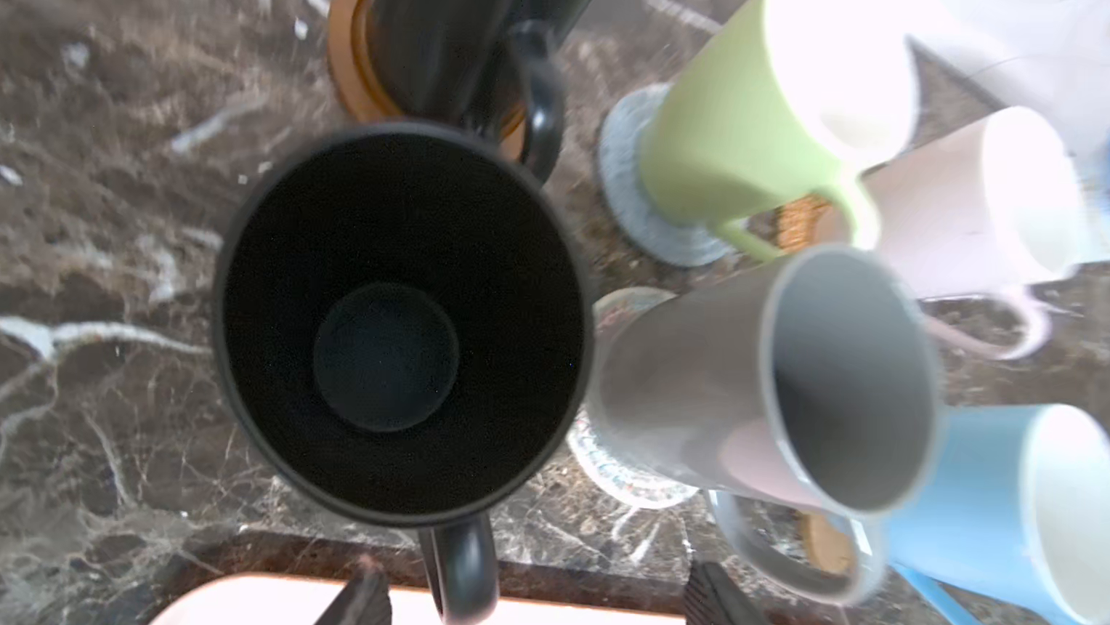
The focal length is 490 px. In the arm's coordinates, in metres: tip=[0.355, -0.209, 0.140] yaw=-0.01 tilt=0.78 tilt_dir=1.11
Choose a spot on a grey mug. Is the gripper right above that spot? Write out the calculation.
Grey mug: pixel (675, 380)
Spot straight below the gripper: (483, 555)
Offset right in the image: about 0.075 m
Offset up in the image: about 0.046 m
Image right, in the arm's axes = (cos(yaw), sin(yaw)) = (cos(-0.01), sin(-0.01)) = (1.000, -0.010)
Image up, in the arm's axes = (-sin(yaw), cos(yaw)) = (0.010, 1.000)
Move = offset right * image right + offset up * image up = 0.075 * (1.000, -0.010) + 0.046 * (0.010, 1.000) = (0.075, 0.045) m
Target = tip + move = (0.355, -0.209) + (0.075, 0.045) = (0.430, -0.164) m
Length of the move = sqrt(0.075^2 + 0.045^2) = 0.087 m
Lined up (within 0.02 m)? 0.087 >= 0.02, so no
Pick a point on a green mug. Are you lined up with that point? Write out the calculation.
Green mug: pixel (750, 131)
Spot straight below the gripper: (483, 555)
Offset right in the image: about 0.109 m
Offset up in the image: about 0.139 m
Image right, in the arm's axes = (cos(yaw), sin(yaw)) = (cos(-0.01), sin(-0.01)) = (1.000, -0.010)
Image up, in the arm's axes = (-sin(yaw), cos(yaw)) = (0.010, 1.000)
Move = offset right * image right + offset up * image up = 0.109 * (1.000, -0.010) + 0.139 * (0.010, 1.000) = (0.110, 0.138) m
Target = tip + move = (0.355, -0.209) + (0.110, 0.138) = (0.465, -0.071) m
Length of the move = sqrt(0.110^2 + 0.138^2) = 0.176 m
Lined up (within 0.02 m)? 0.176 >= 0.02, so no
